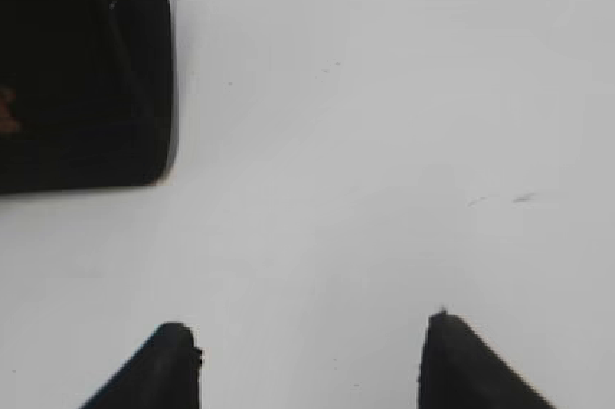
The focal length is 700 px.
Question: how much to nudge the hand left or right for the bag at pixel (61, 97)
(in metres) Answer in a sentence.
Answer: The horizontal offset in the image from the tool tip to the bag at pixel (61, 97) is 0.116 metres left.

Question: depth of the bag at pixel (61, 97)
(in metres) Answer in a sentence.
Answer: The range from the camera to the bag at pixel (61, 97) is 0.342 metres.

